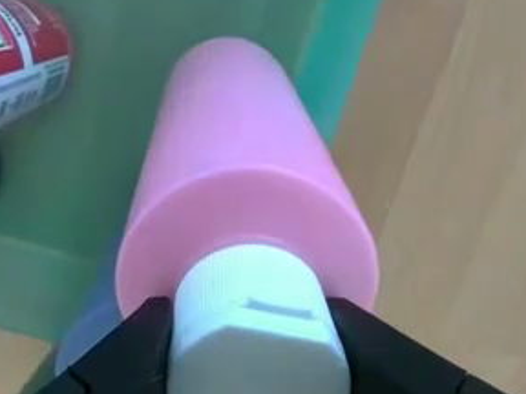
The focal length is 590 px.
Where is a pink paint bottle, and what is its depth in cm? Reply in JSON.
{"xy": [247, 239], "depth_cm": 10.6}
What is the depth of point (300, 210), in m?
0.10
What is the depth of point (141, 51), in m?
0.26
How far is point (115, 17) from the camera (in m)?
0.25
